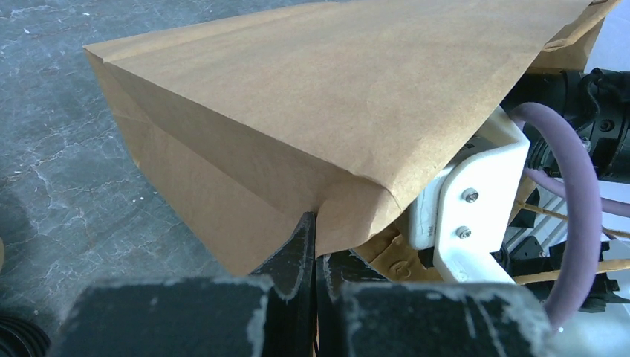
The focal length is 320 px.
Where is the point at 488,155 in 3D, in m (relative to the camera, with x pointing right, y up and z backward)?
(0.062, 0.009, -0.117)

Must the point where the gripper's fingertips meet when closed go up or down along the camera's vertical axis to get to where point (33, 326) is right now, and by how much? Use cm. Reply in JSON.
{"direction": "down", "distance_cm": 9.5}

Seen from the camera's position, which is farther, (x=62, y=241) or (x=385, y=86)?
(x=62, y=241)

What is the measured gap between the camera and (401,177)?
0.094 metres

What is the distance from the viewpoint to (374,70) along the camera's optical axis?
0.137 metres

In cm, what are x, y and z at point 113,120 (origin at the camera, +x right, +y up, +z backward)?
(-21.8, 6.3, -33.6)

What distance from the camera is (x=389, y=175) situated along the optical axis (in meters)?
0.094

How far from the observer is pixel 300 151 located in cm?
11.3

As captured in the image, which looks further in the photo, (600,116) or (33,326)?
(33,326)

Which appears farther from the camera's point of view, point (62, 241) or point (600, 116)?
point (62, 241)

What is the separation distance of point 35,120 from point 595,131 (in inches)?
17.21

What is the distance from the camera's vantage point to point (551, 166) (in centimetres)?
17.3

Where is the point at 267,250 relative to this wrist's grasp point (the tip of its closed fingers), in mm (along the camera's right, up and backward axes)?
(-25, -17, -14)

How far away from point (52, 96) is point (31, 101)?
1.7 centimetres

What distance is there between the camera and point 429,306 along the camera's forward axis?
0.103 ft

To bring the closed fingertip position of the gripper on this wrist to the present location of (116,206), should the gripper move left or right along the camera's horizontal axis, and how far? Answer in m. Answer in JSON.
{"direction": "left", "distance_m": 0.198}

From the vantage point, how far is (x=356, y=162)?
101 mm

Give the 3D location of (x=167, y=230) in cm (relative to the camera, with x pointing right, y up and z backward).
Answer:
(-15.5, -5.2, -32.5)

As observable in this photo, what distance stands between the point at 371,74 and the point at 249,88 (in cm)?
5.6

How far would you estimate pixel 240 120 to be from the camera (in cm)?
13.1

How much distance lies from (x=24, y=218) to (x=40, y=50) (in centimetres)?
17.4

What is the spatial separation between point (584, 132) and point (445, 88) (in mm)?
96

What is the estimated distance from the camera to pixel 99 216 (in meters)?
0.304

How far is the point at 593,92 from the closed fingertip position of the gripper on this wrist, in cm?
15.4

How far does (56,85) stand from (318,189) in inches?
13.83

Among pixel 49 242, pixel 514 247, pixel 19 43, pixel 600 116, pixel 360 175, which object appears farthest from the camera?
pixel 514 247

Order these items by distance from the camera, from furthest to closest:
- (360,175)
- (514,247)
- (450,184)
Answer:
(514,247) > (450,184) > (360,175)
